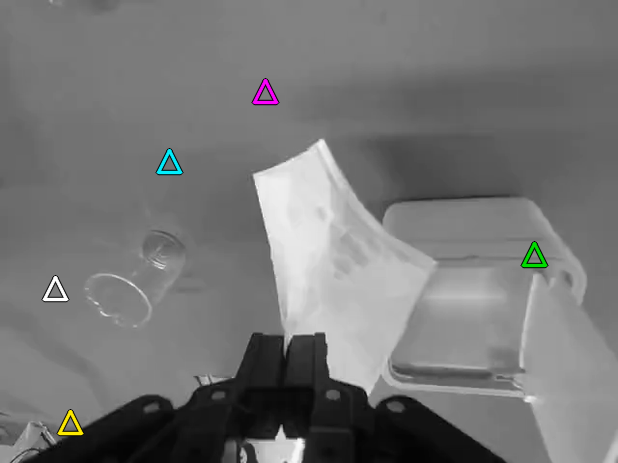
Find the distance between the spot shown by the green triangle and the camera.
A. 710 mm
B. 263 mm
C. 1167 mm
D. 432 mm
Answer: B. 263 mm
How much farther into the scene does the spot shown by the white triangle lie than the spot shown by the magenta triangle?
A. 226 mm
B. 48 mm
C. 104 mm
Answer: A. 226 mm
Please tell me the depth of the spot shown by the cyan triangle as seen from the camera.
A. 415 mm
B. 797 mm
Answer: A. 415 mm
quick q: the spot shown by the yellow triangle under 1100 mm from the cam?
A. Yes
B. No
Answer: A. Yes
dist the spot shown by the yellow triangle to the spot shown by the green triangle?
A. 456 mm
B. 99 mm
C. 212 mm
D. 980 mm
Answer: D. 980 mm
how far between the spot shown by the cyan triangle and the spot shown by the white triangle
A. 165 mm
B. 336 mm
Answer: B. 336 mm
